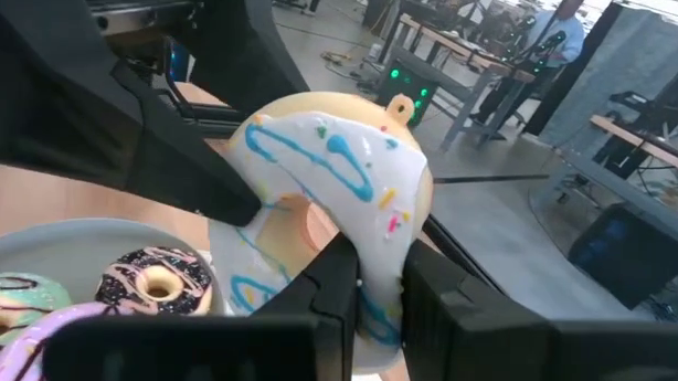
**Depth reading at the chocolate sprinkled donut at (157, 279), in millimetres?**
276mm

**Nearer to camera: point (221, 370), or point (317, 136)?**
point (221, 370)

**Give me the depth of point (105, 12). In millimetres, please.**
113mm

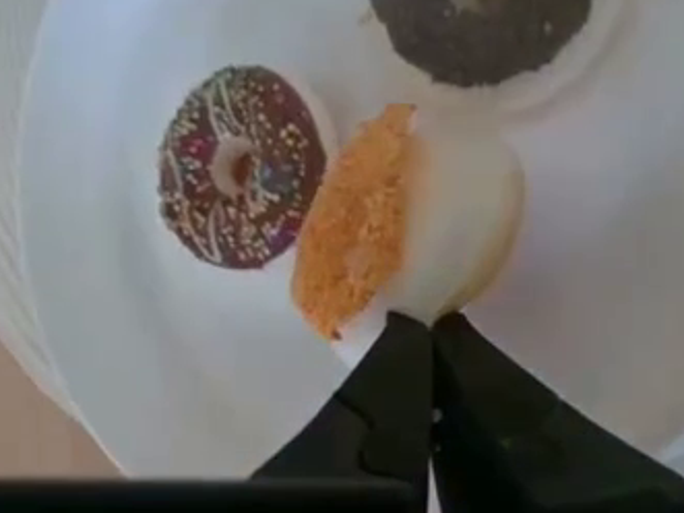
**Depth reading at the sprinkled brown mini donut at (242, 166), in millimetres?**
153mm

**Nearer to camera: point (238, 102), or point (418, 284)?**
point (418, 284)

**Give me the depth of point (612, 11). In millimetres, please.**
120mm

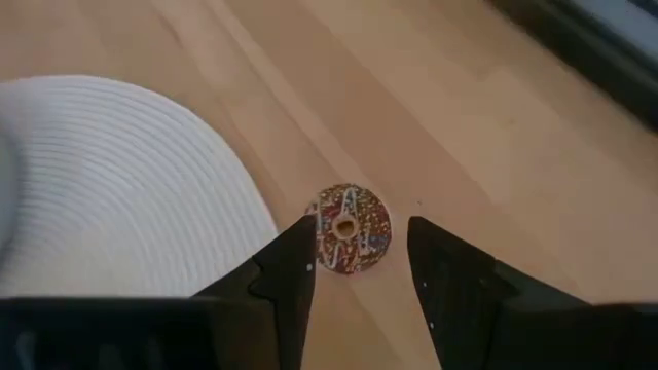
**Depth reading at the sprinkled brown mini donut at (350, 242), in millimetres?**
174mm

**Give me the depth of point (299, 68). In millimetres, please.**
226mm

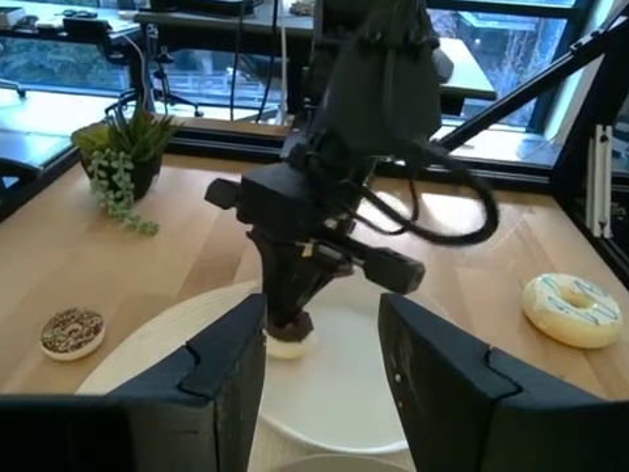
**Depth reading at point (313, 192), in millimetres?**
266mm

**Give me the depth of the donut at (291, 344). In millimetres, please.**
344mm

